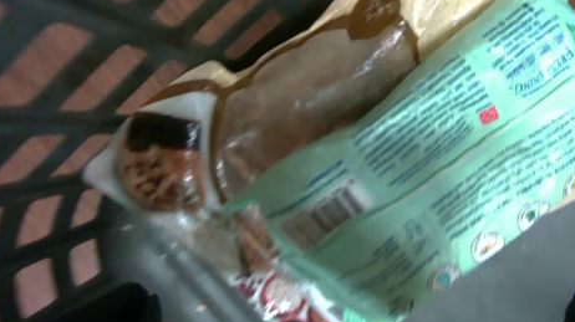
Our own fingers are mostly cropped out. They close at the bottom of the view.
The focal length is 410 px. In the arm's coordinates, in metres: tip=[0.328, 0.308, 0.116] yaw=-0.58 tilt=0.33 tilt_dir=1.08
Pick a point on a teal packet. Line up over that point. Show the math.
Teal packet: at (400, 200)
Where the gripper would land: (347, 257)
Offset right in the image ≈ 0.016 m
Offset up in the image ≈ 0.019 m
Image right, in the arm's axes = (cos(yaw), sin(yaw)) = (cos(-0.58), sin(-0.58)) = (0.836, -0.548)
Image up, in the arm's axes = (-sin(yaw), cos(yaw)) = (0.548, 0.836)
Move = offset right × image right + offset up × image up = 0.016 × (0.836, -0.548) + 0.019 × (0.548, 0.836) = (0.024, 0.007) m
Target = tip + move = (0.328, 0.308) + (0.024, 0.007) = (0.352, 0.315) m
Length of the move = √(0.024² + 0.007²) = 0.025 m
Already lined up (within 0.02 m)? 0.025 ≥ 0.02, so no
